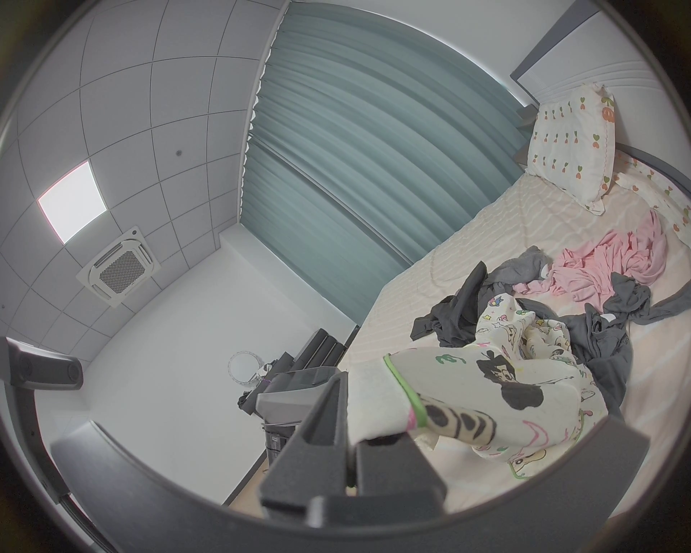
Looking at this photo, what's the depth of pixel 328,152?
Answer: It's roughly 1.600 m from the lens.
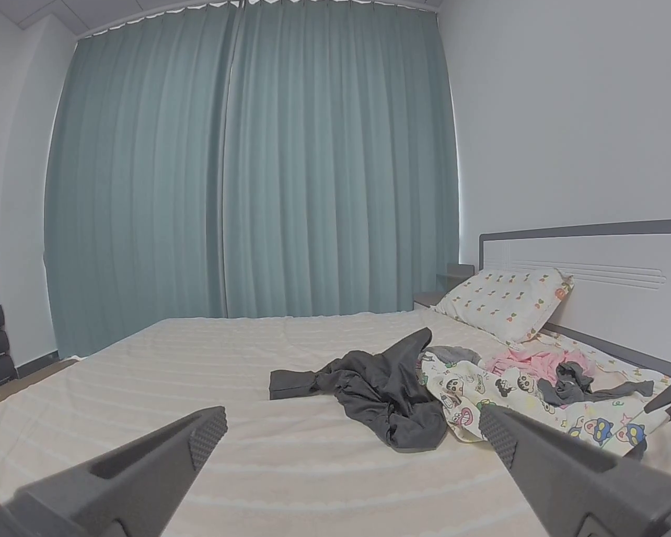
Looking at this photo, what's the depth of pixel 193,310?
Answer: It's roughly 1.713 m from the lens.
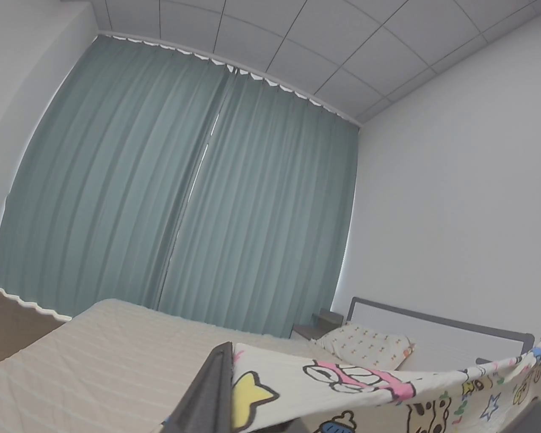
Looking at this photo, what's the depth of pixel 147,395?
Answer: It's roughly 0.480 m from the lens.
